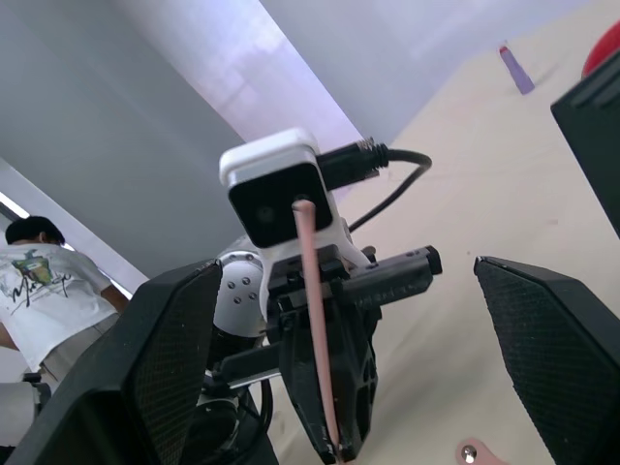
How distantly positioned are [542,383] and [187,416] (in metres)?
0.071

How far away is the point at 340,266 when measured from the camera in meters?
0.173

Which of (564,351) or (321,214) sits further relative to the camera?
(321,214)

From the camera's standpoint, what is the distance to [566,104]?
132 millimetres

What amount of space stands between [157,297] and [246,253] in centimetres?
20.0

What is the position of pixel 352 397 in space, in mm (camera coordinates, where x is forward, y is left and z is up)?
(130, -15, -56)

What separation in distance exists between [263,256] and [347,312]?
54 millimetres

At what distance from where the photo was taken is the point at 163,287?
74mm

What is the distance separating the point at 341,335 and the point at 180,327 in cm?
8.6

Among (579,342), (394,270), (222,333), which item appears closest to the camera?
(579,342)

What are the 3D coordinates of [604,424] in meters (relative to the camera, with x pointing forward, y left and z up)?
(0.061, -0.047, -0.031)

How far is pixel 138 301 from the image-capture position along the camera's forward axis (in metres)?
0.070

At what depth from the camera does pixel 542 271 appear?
3.14 inches

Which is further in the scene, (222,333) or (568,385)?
(222,333)

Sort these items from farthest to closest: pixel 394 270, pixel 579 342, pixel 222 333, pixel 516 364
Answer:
pixel 222 333, pixel 394 270, pixel 516 364, pixel 579 342

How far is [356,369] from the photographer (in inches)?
5.41

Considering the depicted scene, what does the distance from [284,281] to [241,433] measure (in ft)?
0.714

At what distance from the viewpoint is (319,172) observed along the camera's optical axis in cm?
17.2

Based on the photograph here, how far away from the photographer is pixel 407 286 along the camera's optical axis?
173mm

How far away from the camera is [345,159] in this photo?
0.182 metres

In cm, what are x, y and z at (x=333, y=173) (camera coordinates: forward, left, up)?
(18.3, -1.2, 2.8)

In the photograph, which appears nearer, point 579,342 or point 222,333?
point 579,342
